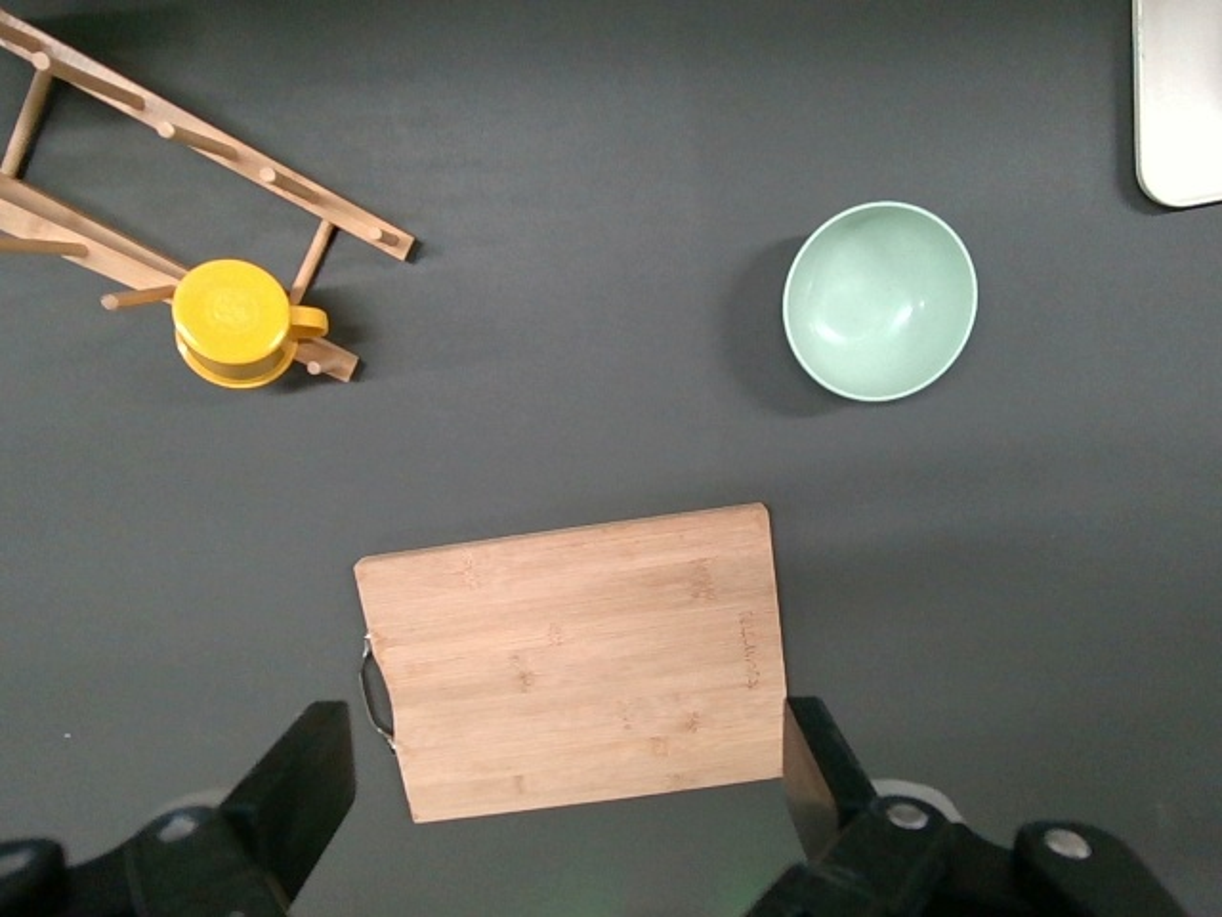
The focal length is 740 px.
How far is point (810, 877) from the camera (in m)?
0.086
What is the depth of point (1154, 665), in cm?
62.4
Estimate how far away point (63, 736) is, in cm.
63.3
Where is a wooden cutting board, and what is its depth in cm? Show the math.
Location: (592, 663)
Endpoints: (390, 690), (780, 639)
Size in the image = √((780 − 390)² + (690 − 639)²) = 393 px
Real size ≈ 32.5 cm
Distance = focal length × real size ÷ size in the image = 740 × 32.5 ÷ 393 = 61.2 cm
